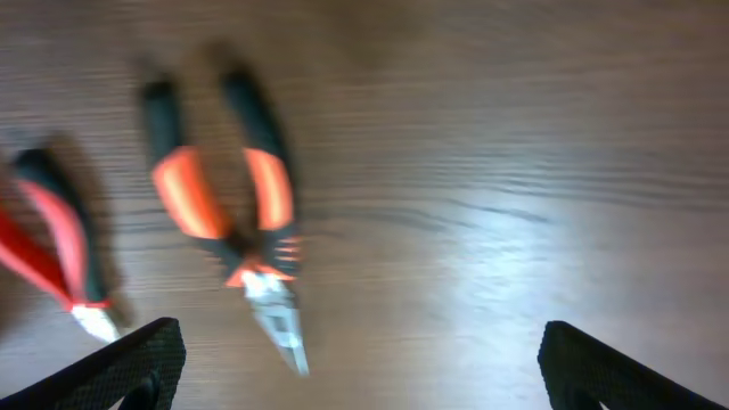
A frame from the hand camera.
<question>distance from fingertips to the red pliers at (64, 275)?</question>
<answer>17.0 centimetres</answer>
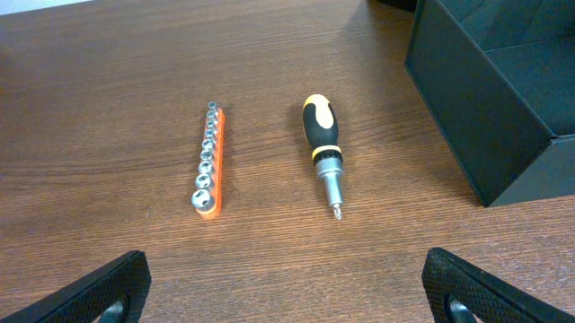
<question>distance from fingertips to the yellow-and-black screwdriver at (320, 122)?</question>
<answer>17.1 centimetres</answer>
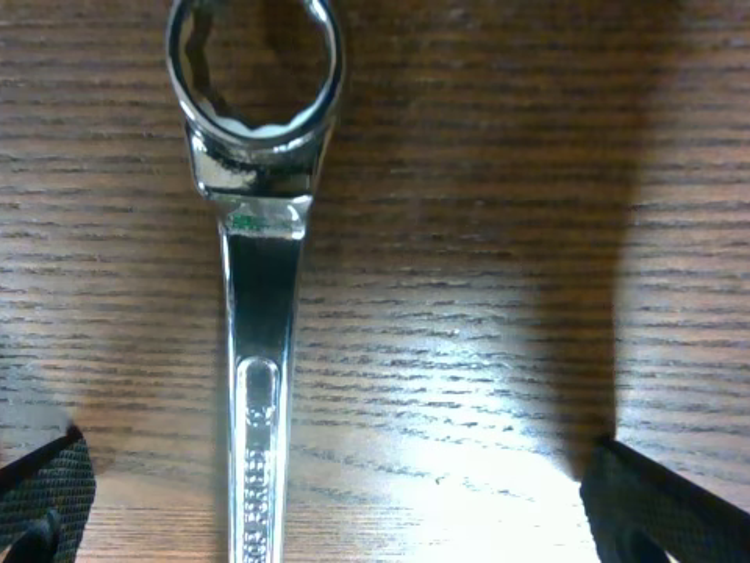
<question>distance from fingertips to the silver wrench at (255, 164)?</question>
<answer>6.0 centimetres</answer>
